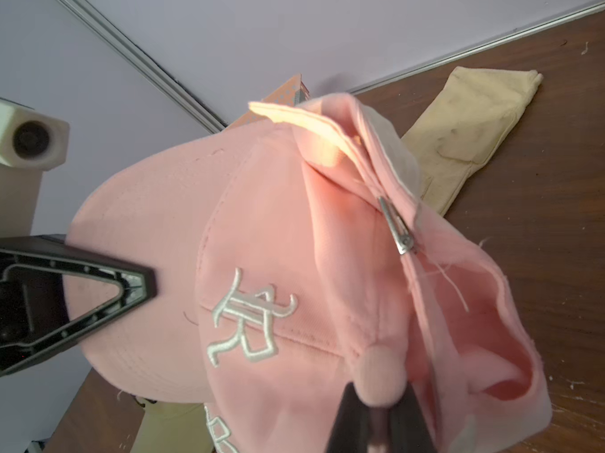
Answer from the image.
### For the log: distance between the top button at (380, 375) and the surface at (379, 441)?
1.3 centimetres

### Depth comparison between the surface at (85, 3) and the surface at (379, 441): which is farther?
the surface at (85, 3)

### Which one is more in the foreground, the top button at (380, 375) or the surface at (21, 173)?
the top button at (380, 375)

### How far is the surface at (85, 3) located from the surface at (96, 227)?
68.6 centimetres

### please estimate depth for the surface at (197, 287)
16.7 centimetres

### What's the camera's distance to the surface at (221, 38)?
63.0 centimetres

